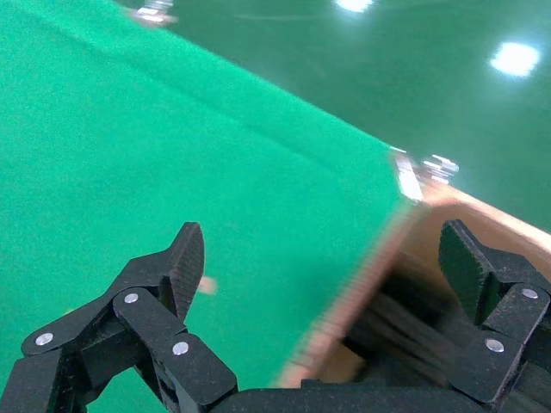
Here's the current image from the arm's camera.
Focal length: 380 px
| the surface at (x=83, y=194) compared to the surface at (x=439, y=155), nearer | the surface at (x=439, y=155) |
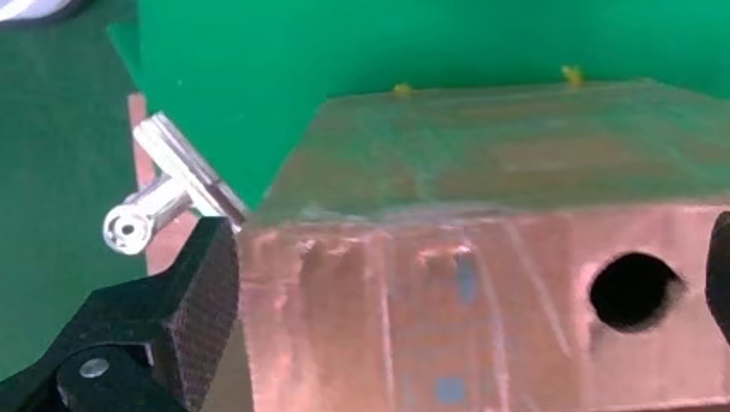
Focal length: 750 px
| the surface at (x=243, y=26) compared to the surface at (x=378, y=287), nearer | the surface at (x=378, y=287) |
